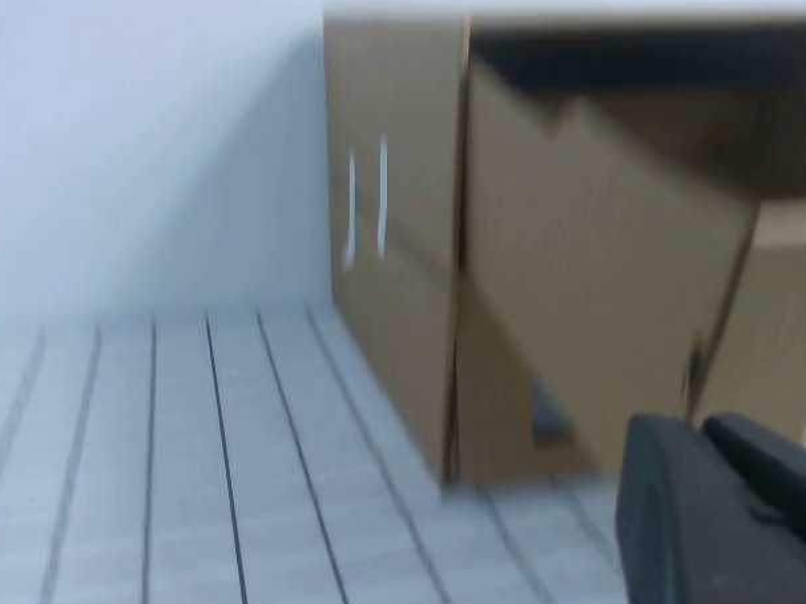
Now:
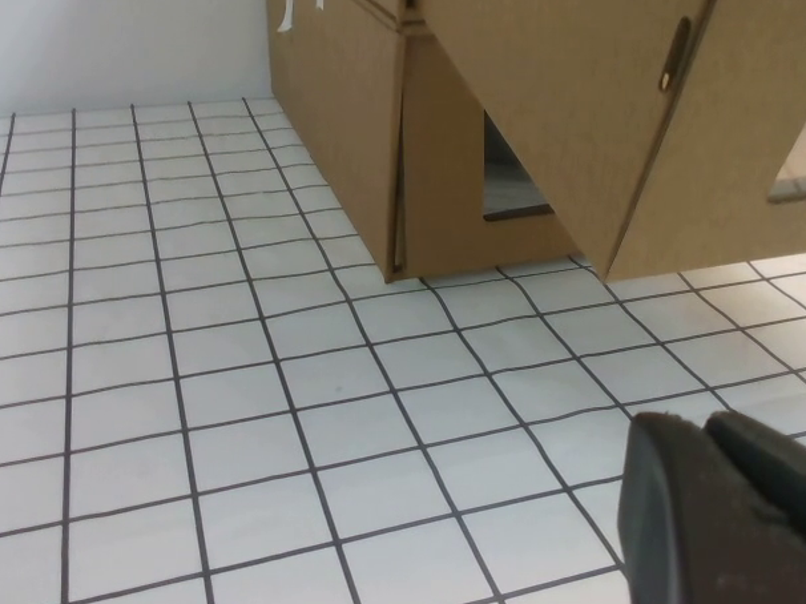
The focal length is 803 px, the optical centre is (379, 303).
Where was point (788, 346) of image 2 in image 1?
out of view
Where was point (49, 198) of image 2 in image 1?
[131, 401]
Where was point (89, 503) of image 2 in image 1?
out of view
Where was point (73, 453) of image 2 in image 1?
out of view
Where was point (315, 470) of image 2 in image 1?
out of view
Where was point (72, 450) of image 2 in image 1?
out of view
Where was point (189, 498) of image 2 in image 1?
out of view
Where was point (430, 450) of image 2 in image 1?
out of view
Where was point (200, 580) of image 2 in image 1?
out of view
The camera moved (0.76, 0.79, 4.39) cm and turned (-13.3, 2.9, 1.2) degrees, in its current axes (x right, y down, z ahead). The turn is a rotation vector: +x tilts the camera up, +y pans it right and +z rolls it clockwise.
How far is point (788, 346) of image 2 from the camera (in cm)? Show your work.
In image 1: out of view, so can't triangulate
Depth by eye ≈ 41.1 cm
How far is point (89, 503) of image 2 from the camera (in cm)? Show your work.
In image 1: out of view, so can't triangulate
Depth by eye ≈ 31.1 cm
